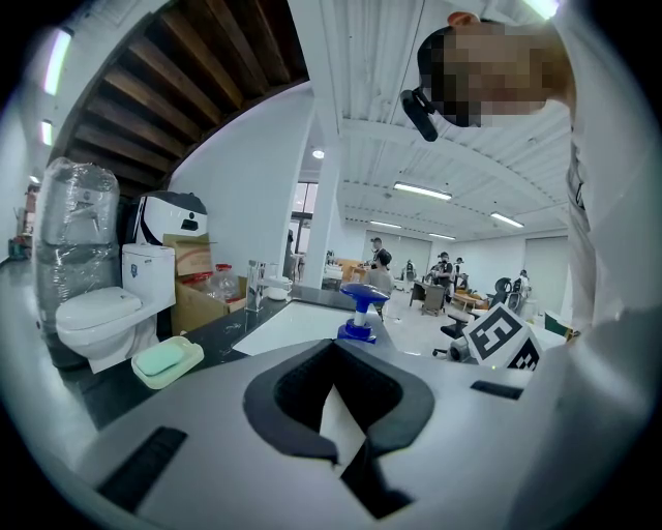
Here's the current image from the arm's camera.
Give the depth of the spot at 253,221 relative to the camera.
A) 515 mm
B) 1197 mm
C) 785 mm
B
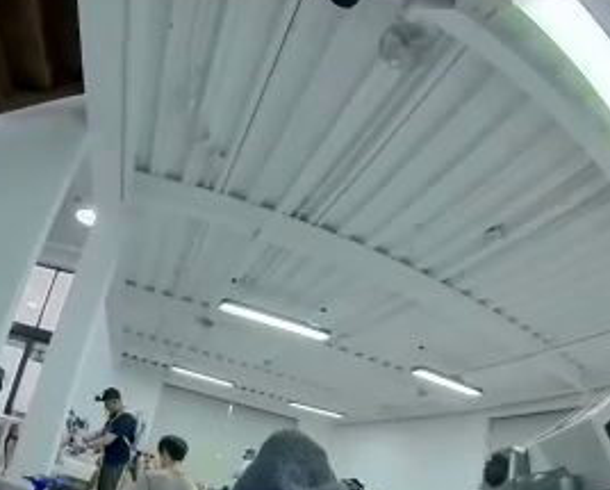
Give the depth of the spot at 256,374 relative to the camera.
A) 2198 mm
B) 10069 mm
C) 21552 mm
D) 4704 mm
D
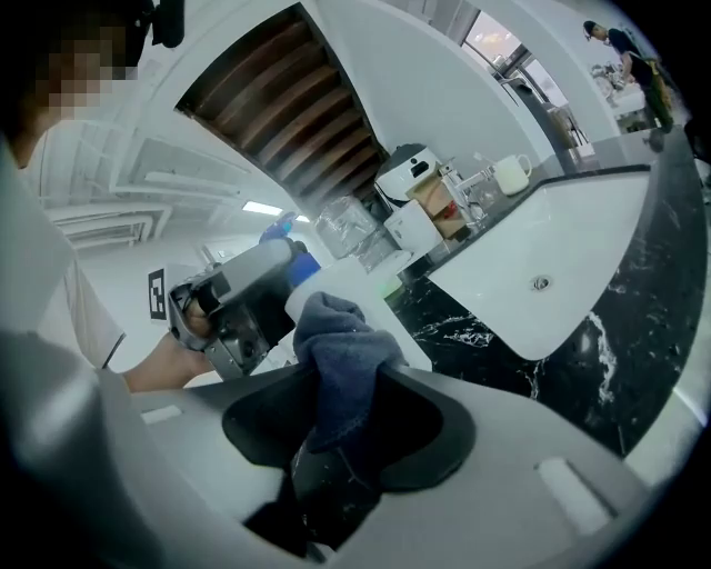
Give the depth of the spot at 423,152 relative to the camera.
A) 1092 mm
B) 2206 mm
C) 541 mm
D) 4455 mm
A
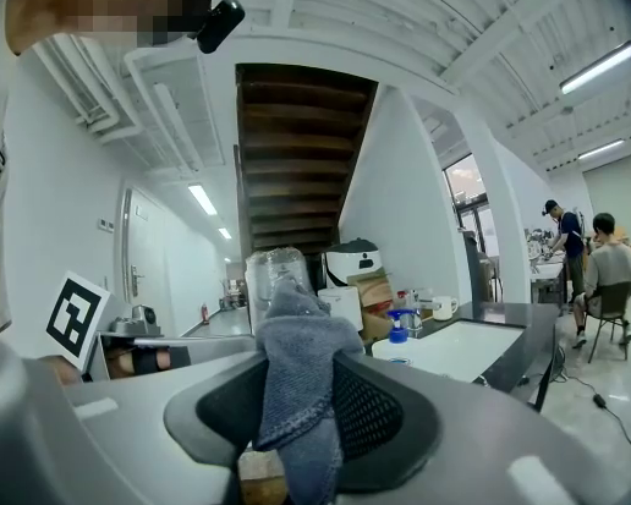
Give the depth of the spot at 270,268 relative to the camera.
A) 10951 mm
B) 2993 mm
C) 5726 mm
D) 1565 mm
D
